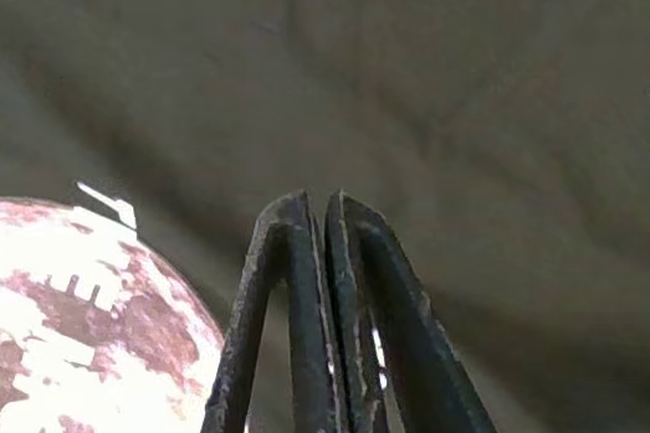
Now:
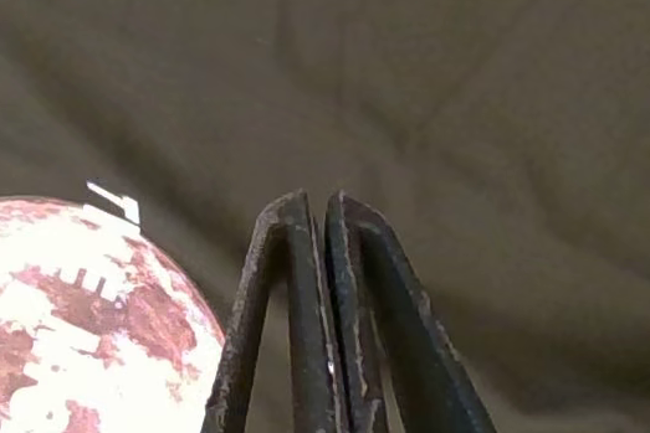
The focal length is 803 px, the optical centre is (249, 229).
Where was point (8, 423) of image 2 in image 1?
out of view
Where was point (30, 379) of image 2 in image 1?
[20, 392]
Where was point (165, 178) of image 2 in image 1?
[165, 178]
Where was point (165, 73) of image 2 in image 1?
[163, 62]
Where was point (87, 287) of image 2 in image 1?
[80, 295]
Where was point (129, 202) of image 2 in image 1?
[124, 205]
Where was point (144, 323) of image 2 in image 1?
[142, 334]
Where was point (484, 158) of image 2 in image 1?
[515, 155]
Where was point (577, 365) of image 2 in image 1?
[615, 382]
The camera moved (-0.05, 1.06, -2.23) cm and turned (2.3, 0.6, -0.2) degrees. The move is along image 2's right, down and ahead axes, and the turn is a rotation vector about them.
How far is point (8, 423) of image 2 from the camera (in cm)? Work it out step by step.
Same point in image 1: out of view, so can't triangulate
Depth by eye ≈ 27.1 cm
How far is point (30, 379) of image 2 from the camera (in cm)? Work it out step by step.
Same point in image 1: (20, 392)
Lens distortion: small
With the camera's turn undone = (20, 392) rotated by (-2.3, -0.6, 0.2) degrees = (8, 426)
Shift in y = 426 - 379 = 47 px
Pixels from centre = 426 - 229 = 197 px
Depth = (focal length × move down - pixels from centre × move ahead) / shift = (803 × 1.06 - 197 × (-2.23)) / 47 = (851.18 - (-439.31)) / 47 = 1290.49 / 47 = 27.5 cm
